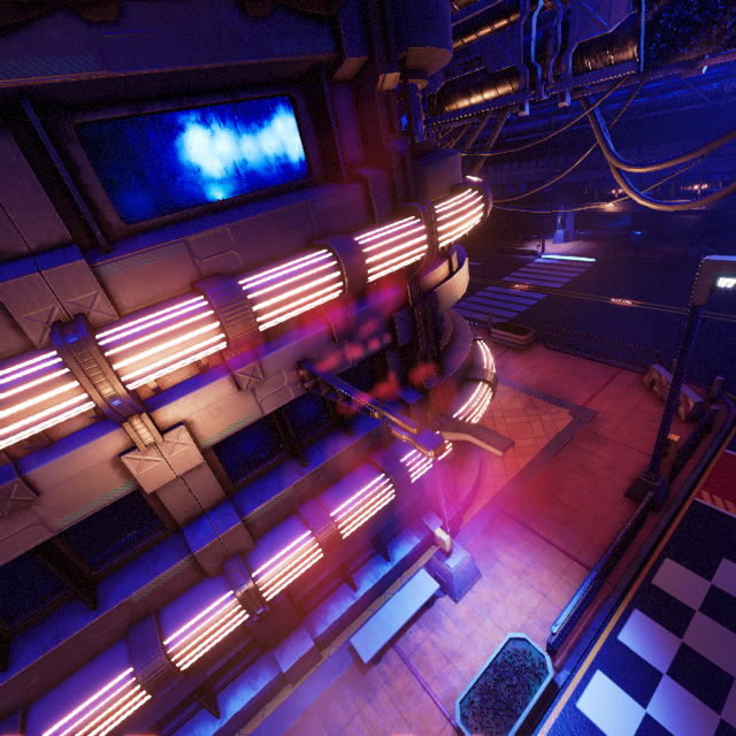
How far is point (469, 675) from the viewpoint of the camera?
8.37 meters

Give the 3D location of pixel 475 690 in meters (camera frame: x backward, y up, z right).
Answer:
(-7.57, -6.64, 2.21)

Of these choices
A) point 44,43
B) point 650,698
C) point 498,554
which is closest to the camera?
point 44,43

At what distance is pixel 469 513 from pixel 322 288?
9.60 meters

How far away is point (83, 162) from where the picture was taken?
439 cm

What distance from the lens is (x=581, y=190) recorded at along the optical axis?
30062mm

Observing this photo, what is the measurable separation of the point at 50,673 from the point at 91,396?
189 inches

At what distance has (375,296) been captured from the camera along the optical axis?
7055 mm

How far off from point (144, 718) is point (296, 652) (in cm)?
317

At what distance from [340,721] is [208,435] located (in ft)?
24.3

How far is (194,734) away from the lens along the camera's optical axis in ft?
25.9

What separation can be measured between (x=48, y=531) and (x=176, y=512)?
1.75 metres

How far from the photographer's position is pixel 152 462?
5270mm

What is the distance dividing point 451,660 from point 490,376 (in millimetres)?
6889

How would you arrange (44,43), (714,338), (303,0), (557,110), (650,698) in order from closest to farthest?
(44,43)
(303,0)
(650,698)
(714,338)
(557,110)

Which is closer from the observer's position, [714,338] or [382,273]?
[382,273]

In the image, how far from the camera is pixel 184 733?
7.92 m

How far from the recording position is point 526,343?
18.9 meters

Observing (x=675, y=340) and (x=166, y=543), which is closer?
(x=166, y=543)

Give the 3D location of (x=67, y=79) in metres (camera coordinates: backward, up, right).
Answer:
(-3.75, 2.93, -3.06)

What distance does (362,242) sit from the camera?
553 cm

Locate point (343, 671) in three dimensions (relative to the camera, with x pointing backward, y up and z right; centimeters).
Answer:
(-891, -734, -60)

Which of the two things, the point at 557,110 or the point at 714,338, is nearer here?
the point at 714,338
